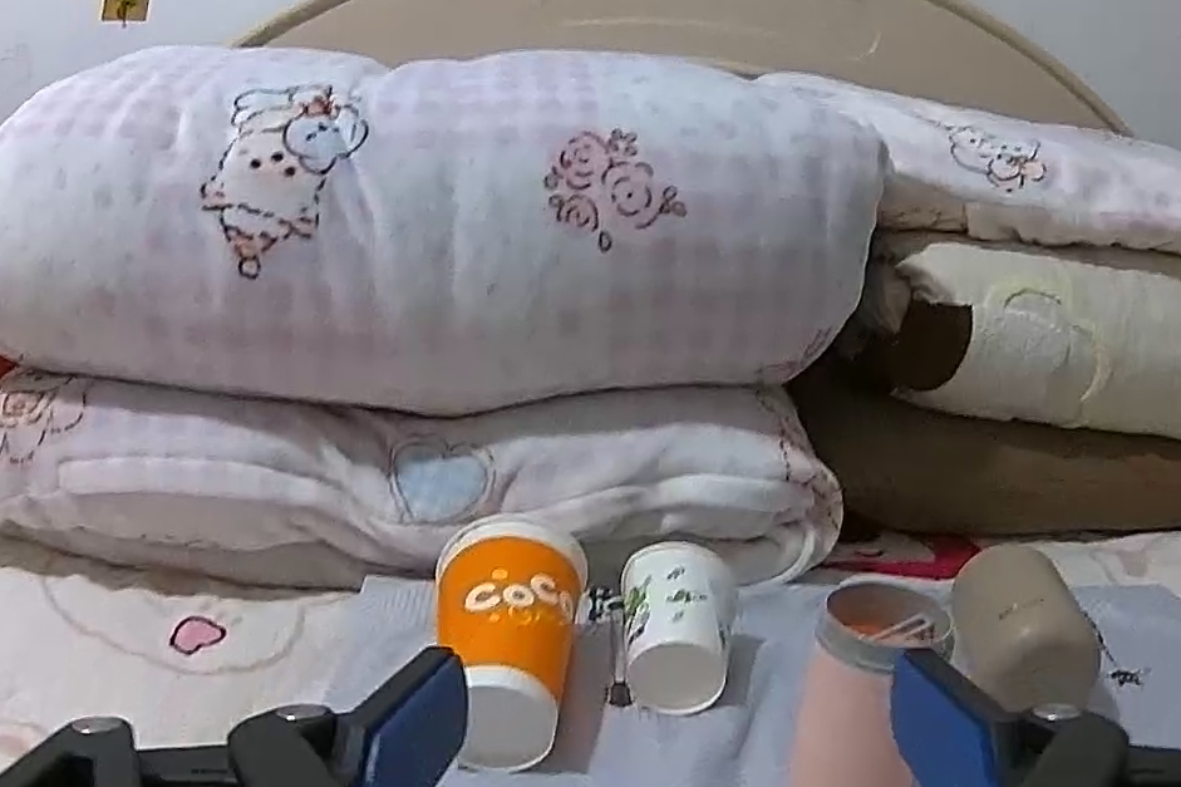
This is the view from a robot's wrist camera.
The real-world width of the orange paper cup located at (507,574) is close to 69 millimetres.
